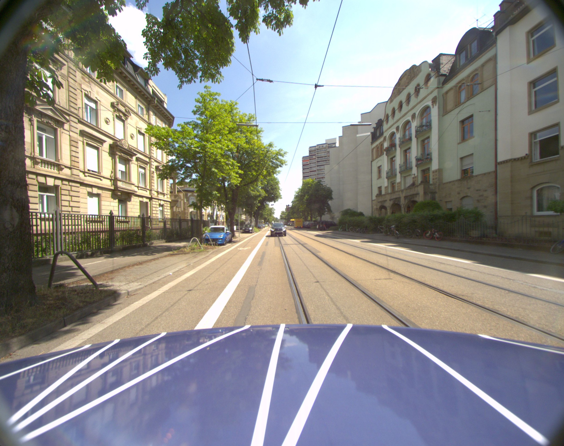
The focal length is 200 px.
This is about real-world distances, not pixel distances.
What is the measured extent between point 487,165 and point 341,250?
15655mm

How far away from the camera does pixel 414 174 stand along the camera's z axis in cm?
2396

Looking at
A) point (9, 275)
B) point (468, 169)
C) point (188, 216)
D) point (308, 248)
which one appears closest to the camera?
point (9, 275)

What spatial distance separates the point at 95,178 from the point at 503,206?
105 feet

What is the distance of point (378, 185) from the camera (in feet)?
109

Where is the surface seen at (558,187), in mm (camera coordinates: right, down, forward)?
(17211, -2374, 12373)

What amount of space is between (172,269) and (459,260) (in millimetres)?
11403

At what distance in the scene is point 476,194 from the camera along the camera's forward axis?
17.1 metres

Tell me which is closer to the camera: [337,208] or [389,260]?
[389,260]

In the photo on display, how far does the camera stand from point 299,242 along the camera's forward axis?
1558cm

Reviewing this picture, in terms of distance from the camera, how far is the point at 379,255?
959 centimetres

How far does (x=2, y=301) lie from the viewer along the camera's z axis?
2.97 meters

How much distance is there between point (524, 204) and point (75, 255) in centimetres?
2670

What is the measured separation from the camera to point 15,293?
3.14m

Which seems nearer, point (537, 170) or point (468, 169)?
point (537, 170)

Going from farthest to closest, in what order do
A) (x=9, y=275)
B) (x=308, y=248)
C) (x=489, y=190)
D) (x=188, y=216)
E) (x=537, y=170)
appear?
(x=188, y=216) > (x=489, y=190) > (x=537, y=170) > (x=308, y=248) > (x=9, y=275)

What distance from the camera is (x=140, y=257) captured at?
9910 millimetres

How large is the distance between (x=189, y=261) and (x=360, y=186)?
130 ft

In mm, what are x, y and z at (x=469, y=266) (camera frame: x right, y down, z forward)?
(6625, 1464, 7047)

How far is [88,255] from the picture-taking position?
896cm

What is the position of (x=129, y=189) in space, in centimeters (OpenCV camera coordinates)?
(-1491, -345, 1920)

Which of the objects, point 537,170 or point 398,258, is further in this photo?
point 537,170

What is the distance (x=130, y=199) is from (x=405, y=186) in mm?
32156
